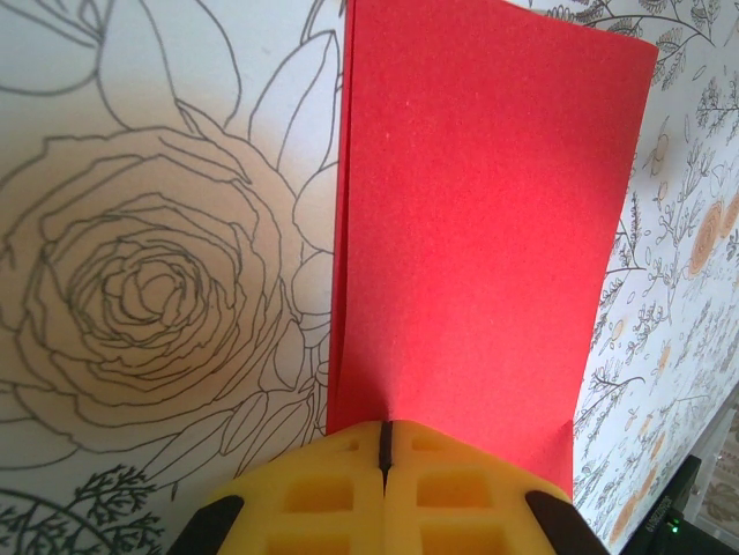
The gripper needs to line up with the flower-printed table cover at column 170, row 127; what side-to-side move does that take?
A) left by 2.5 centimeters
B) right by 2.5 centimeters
A

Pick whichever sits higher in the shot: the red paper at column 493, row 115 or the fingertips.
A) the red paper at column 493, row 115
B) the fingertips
A

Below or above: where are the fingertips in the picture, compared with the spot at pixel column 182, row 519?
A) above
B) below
A

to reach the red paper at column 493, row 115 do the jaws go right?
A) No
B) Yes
B

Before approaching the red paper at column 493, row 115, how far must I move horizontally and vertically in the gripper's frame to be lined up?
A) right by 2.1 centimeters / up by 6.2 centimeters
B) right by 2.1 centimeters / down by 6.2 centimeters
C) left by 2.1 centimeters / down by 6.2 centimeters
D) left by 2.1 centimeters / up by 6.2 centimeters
A

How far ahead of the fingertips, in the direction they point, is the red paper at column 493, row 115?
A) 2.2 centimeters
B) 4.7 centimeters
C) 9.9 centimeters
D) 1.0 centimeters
A

